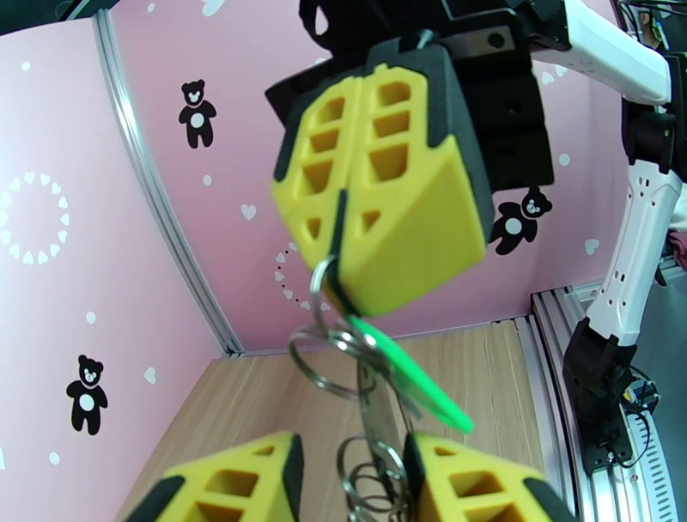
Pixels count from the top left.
Where along the depth axis is the surface at [552, 296], counting from the camera? Roughly is fine.
About 0.62 m.
Where along the depth axis is the surface at [558, 81], counting from the camera? Roughly is fine.
About 0.46 m.
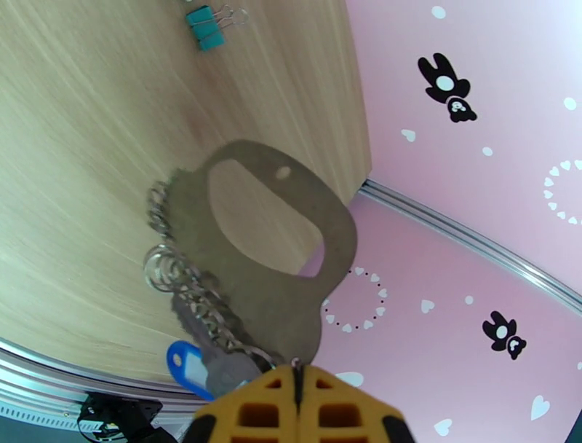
Where along the depth axis is the surface at [382, 282], counting from the camera? Roughly is fine.
About 0.74 m.
Where along the depth axis is the surface at [95, 32], counting from the camera? Roughly is fine.
About 0.17 m.
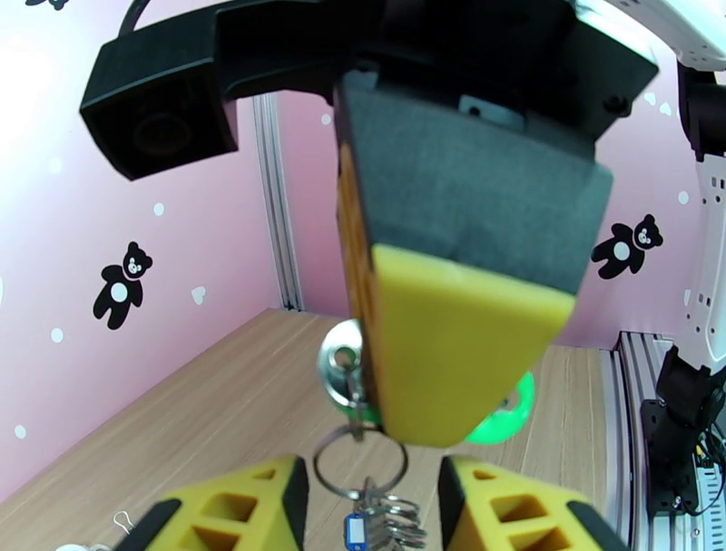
Where along the depth axis is the surface at [480, 300], counting from the camera? Roughly is fine.
About 0.05 m.
Where along the depth axis is the surface at [119, 235], counting from the camera? Roughly is fine.
About 0.51 m.
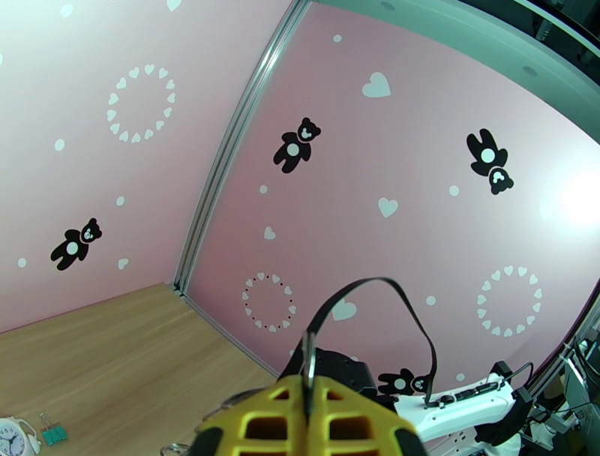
Where along the depth axis is the surface at [204, 408], counting from the camera? Roughly is fine.
About 0.57 m.
Where along the depth axis is the surface at [277, 172], counting from the camera? Roughly is fine.
About 0.80 m.
